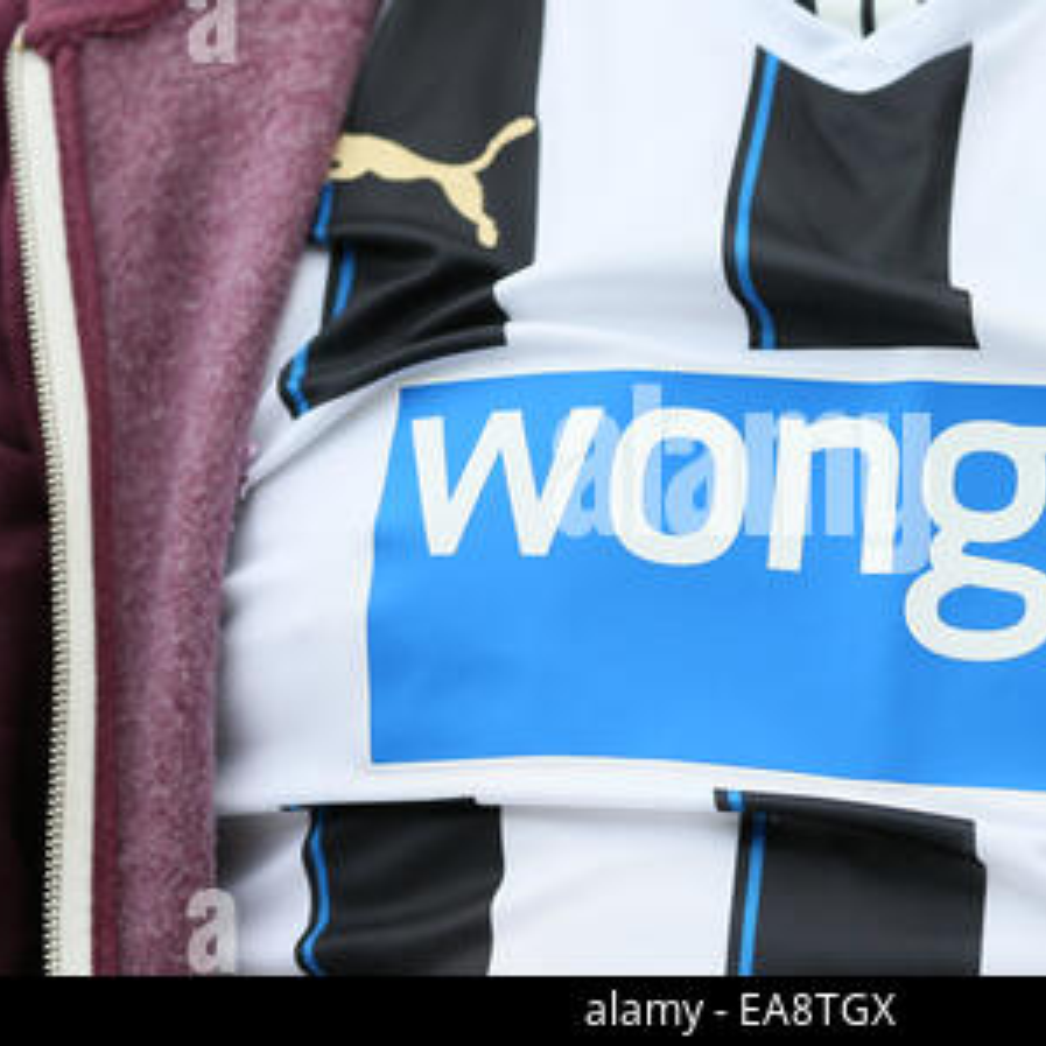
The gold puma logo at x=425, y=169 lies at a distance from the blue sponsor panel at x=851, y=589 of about 19.4 cm.
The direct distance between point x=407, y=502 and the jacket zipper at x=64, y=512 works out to 10.6 cm.
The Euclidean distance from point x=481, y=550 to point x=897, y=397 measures 13.5 cm.
